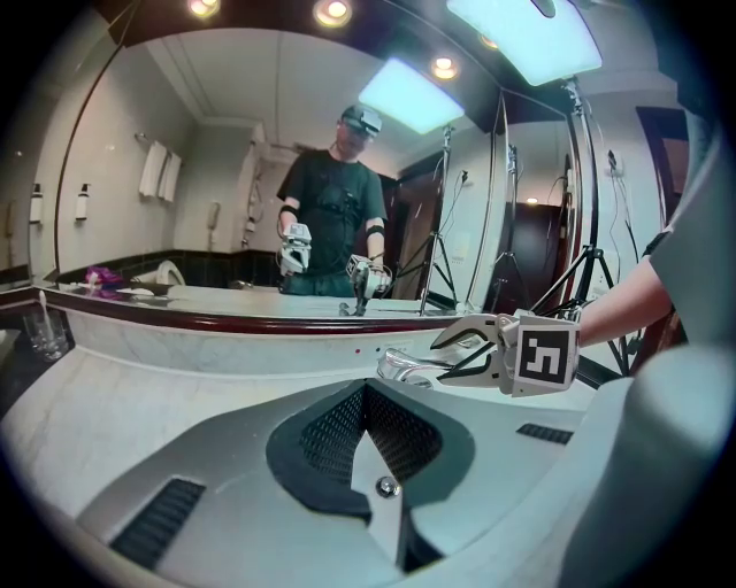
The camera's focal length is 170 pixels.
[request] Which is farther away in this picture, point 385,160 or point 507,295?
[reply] point 385,160
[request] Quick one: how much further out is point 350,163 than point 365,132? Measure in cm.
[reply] roughly 12.5 cm
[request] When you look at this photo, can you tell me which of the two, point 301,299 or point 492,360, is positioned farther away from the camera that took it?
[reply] point 301,299
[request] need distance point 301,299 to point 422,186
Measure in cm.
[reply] roughly 171.7 cm
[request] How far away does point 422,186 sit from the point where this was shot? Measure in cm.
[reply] roughly 166.2 cm
